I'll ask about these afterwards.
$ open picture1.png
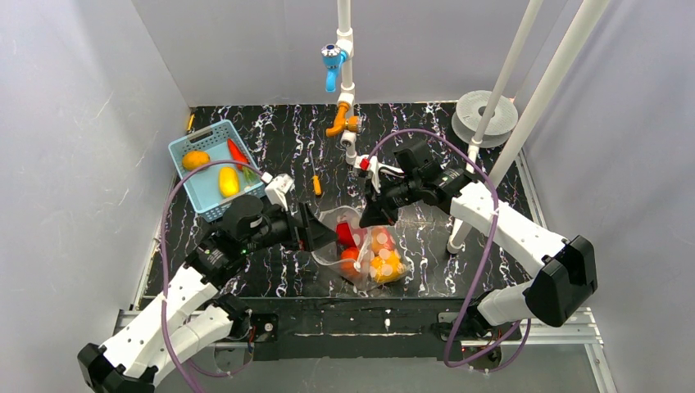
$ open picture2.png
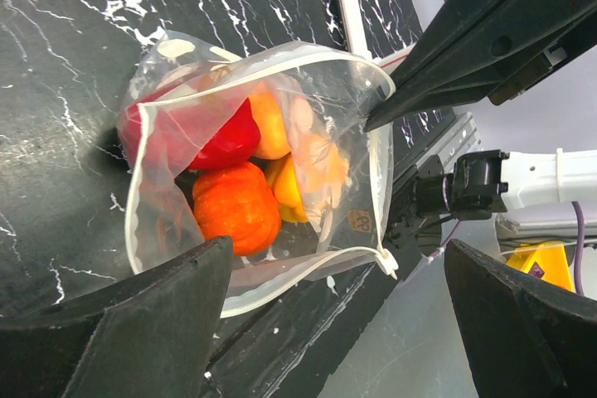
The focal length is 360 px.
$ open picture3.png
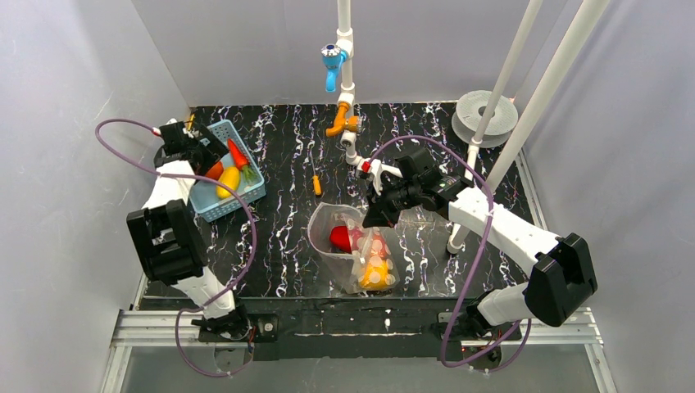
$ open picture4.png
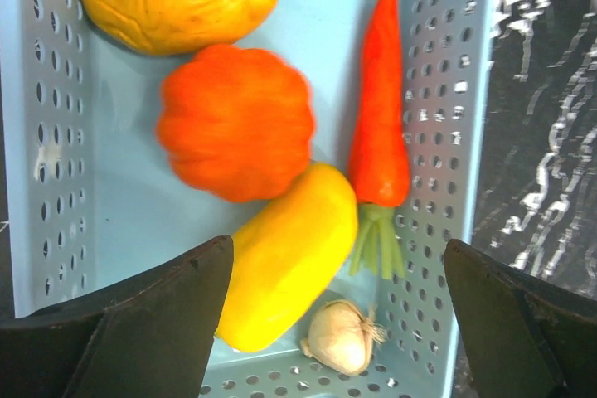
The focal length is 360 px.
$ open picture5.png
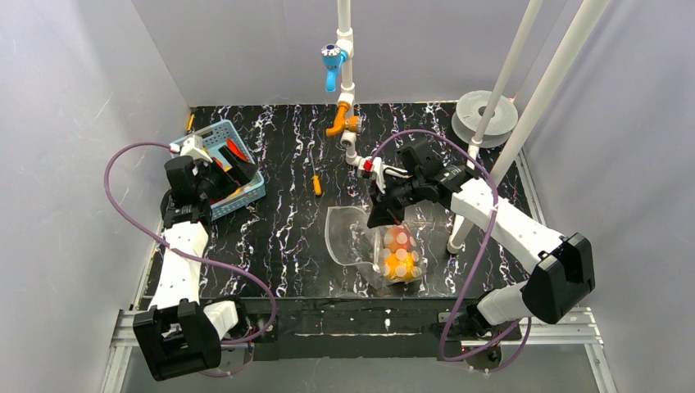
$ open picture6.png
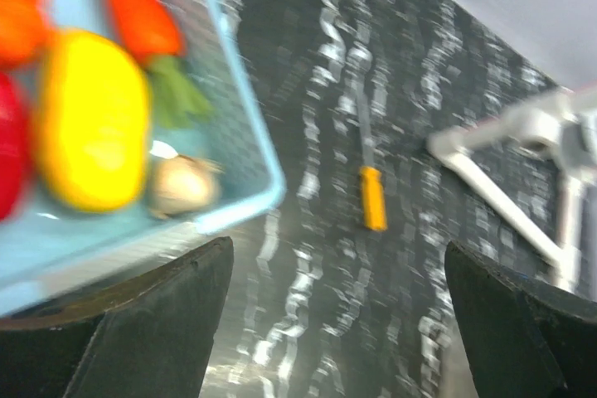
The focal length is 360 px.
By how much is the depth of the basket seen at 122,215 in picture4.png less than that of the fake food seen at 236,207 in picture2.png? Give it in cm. 6.6 cm
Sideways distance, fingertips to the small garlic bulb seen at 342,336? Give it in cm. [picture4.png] 0.2 cm to the right
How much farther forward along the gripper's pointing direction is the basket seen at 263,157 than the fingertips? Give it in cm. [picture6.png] 10.2 cm
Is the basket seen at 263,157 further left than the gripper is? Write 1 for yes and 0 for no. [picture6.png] 1
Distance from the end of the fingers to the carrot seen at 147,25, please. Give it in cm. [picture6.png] 22.6 cm
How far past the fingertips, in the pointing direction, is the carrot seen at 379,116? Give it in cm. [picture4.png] 10.9 cm
